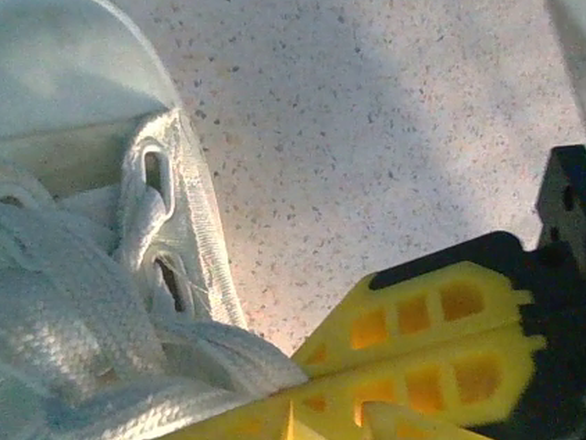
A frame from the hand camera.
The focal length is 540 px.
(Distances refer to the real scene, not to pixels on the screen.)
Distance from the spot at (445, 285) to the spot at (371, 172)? about 6.3 inches
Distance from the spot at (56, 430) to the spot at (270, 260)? about 5.6 inches
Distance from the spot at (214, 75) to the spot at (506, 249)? about 6.0 inches
